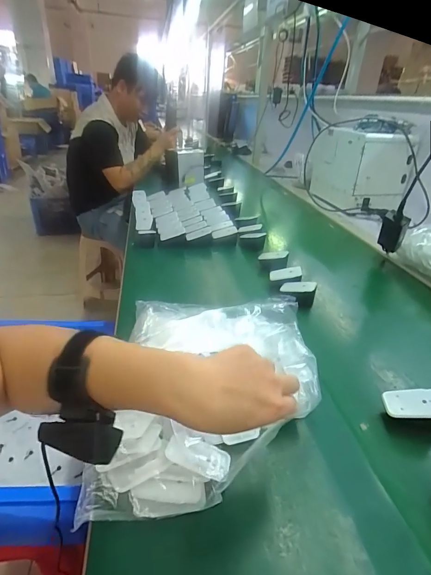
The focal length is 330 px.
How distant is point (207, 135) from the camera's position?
8.236 ft

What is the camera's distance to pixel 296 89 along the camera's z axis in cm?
147.7

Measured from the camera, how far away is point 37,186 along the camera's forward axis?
2.342 metres

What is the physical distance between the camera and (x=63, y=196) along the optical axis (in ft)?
7.296

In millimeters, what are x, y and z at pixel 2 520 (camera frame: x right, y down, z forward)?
(-305, 333, 476)

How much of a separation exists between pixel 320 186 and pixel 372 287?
530 mm

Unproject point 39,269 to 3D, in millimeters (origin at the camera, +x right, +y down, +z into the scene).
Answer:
(-1076, -111, 2029)

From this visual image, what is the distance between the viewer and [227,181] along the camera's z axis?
5.116ft

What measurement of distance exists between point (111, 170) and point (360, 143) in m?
0.875

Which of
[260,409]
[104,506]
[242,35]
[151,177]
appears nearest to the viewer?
[260,409]

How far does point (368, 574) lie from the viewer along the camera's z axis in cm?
28.4

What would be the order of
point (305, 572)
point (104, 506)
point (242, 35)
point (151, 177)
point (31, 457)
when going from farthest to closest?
1. point (242, 35)
2. point (151, 177)
3. point (31, 457)
4. point (104, 506)
5. point (305, 572)

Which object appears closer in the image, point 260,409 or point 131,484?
point 260,409

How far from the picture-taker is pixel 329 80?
145.7cm

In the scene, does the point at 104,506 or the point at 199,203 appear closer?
the point at 104,506

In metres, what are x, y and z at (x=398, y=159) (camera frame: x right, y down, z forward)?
(0.546, -0.383, 0.992)

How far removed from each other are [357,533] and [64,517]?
1.202 ft

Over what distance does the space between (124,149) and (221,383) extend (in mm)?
1344

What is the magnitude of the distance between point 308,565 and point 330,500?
6.3 cm

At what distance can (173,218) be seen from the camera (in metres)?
0.936

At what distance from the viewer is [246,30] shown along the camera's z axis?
1944mm

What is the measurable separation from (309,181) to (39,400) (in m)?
1.289
